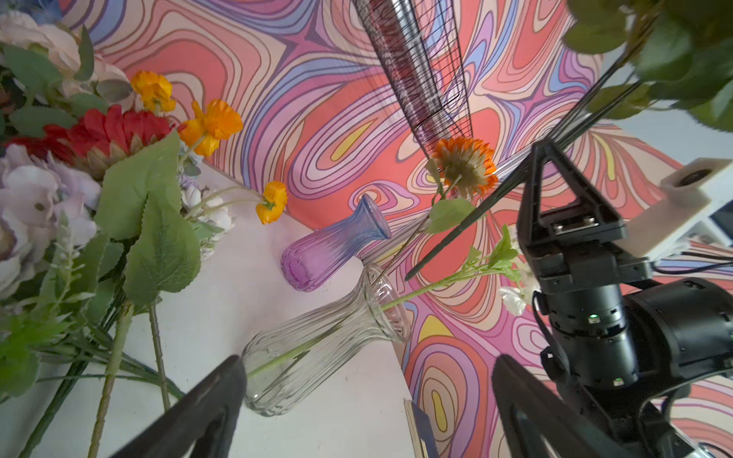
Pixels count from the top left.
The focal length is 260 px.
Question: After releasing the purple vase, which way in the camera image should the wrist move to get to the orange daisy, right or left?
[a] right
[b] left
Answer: a

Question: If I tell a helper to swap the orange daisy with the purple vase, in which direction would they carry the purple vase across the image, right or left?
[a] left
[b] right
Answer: b

